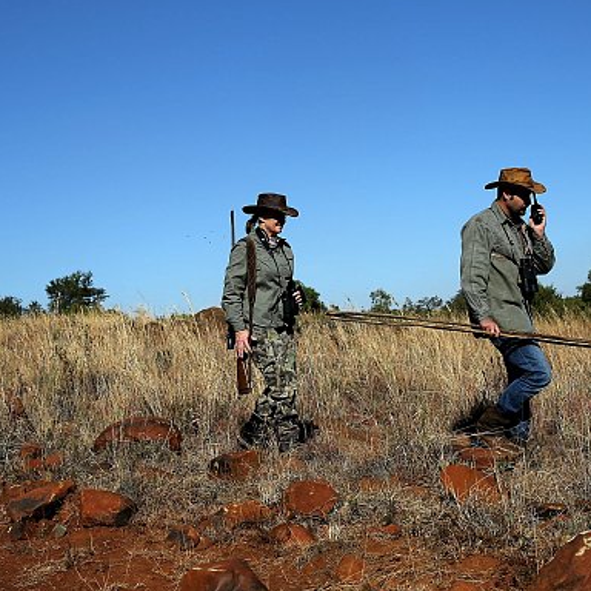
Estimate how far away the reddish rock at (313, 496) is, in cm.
532.0
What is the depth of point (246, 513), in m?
5.268
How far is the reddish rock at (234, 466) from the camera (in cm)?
635.5
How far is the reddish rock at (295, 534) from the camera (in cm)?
484.4
